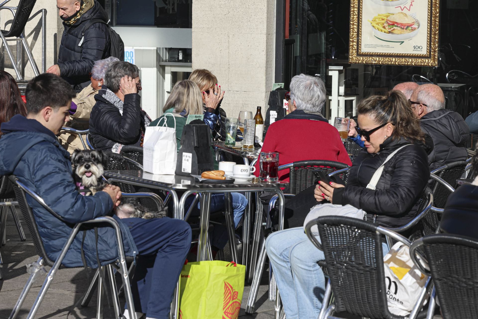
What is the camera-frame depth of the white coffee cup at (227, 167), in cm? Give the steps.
Opposite edges: (218, 163), (235, 163)
True size across the view ≈ 11.6 cm
Size in pixels = 235 − 218 = 17 px
Focal length ≈ 1190 px
Distance from the camera = focal length × true size ÷ size in pixels = 1190 × 11.6 ÷ 17 = 812.0 cm
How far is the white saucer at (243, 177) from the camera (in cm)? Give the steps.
Opposite edges: (228, 176), (255, 176)
True size across the view ≈ 17.8 cm
Size in pixels = 255 − 228 = 27 px
Distance from the camera = focal length × true size ÷ size in pixels = 1190 × 17.8 ÷ 27 = 784.5 cm
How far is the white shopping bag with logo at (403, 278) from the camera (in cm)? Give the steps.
Opposite edges: (400, 241), (406, 315)
True size across the view ≈ 33.9 cm
Size in pixels = √((406 − 400)² + (315 − 241)²) = 74 px
Distance from the camera = focal length × true size ÷ size in pixels = 1190 × 33.9 ÷ 74 = 545.1 cm
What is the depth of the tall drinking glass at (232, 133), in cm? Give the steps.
Opposite edges: (231, 117), (230, 146)
True size across the view ≈ 29.3 cm
Size in pixels = √((231 − 230)² + (146 − 117)²) = 29 px
Distance from the camera = focal length × true size ÷ size in pixels = 1190 × 29.3 ÷ 29 = 1202.3 cm
